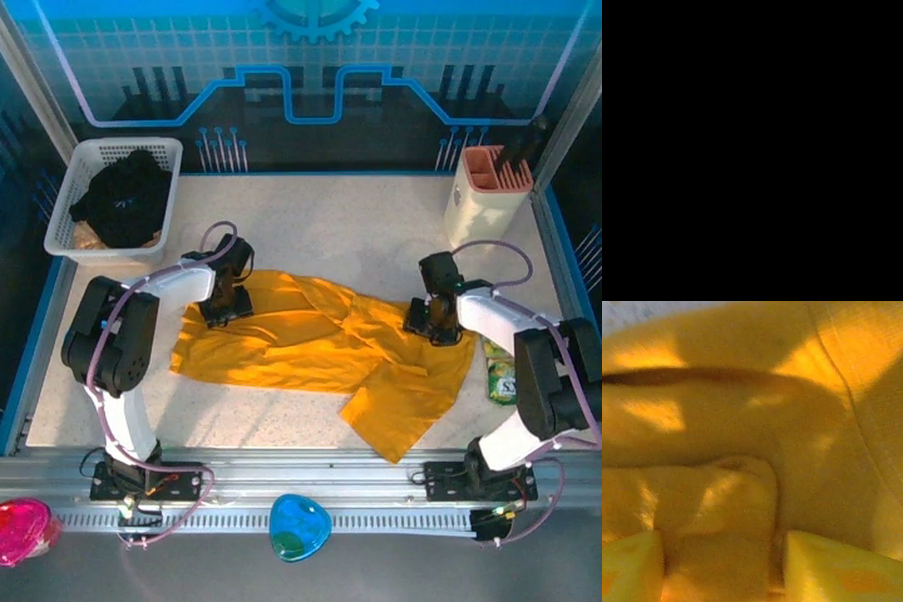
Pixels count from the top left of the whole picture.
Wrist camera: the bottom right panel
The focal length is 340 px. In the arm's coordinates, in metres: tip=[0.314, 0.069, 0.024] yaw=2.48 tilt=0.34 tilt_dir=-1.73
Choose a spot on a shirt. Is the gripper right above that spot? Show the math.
Shirt: at (700, 428)
Where the gripper would land: (723, 545)
Offset right in the image ≈ -0.007 m
Offset up in the image ≈ 0.033 m
Image right, in the arm's axes = (cos(yaw), sin(yaw)) = (cos(2.48), sin(2.48)) = (-0.789, 0.614)
Image up, in the arm's axes = (-sin(yaw), cos(yaw)) = (-0.614, -0.789)
Move = offset right · image right + offset up · image up = -0.007 · (-0.789, 0.614) + 0.033 · (-0.614, -0.789) = (-0.015, -0.030) m
Goal = tip + move = (0.314, 0.069) + (-0.015, -0.030) = (0.299, 0.039) m
Length of the move = √((-0.015)² + (-0.030)²) = 0.034 m
Lined up (within 0.02 m)? 0.034 ≥ 0.02, so no
